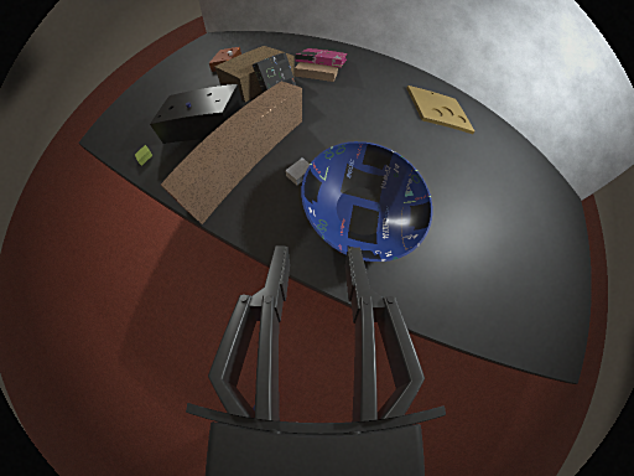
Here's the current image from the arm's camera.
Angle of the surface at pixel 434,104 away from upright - 87 deg
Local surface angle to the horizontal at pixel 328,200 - 36 deg
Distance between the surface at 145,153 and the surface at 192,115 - 5.1 inches
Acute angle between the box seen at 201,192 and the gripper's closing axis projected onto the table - 57 deg
